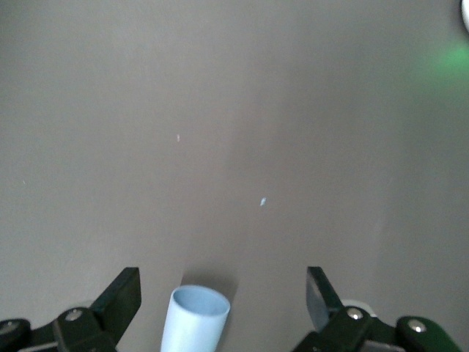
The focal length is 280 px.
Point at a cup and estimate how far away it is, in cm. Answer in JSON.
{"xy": [198, 308], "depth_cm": 38.6}
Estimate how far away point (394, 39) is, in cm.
48.9
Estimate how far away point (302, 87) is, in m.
0.452
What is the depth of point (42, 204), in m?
0.375
